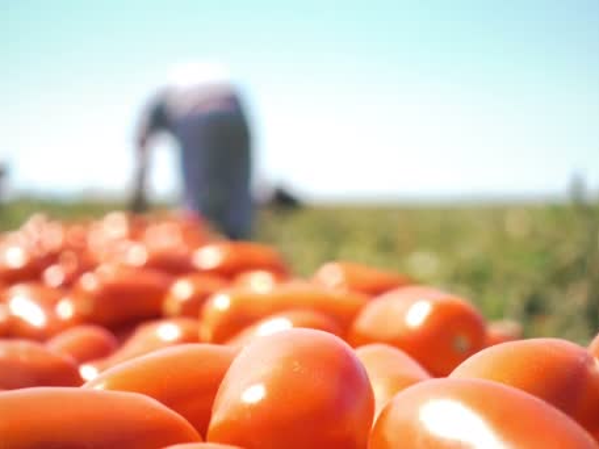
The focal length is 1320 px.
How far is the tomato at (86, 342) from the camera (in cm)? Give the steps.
Edge pixels: (51, 349), (111, 332)
Actual size ≈ 3.2 cm
Size in pixels = √((111 − 51)² + (349 − 332)²) = 62 px
Depth = focal length × actual size / size in pixels = 1320 × 3.2 / 62 = 68.1 cm
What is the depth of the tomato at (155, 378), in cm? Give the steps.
Edge pixels: (84, 384), (204, 435)
Actual size ≈ 4.7 cm
Size in pixels = √((204 − 84)² + (435 − 384)²) = 130 px
Depth = focal length × actual size / size in pixels = 1320 × 4.7 / 130 = 47.7 cm
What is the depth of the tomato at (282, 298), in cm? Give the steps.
Edge pixels: (199, 318), (367, 299)
Actual size ≈ 8.2 cm
Size in pixels = √((367 − 199)² + (318 − 299)²) = 169 px
Depth = focal length × actual size / size in pixels = 1320 × 8.2 / 169 = 64.0 cm
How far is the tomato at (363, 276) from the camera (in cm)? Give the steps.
Edge pixels: (320, 267), (409, 284)
Actual size ≈ 5.2 cm
Size in pixels = √((409 − 320)² + (284 − 267)²) = 91 px
Depth = focal length × actual size / size in pixels = 1320 × 5.2 / 91 = 75.4 cm
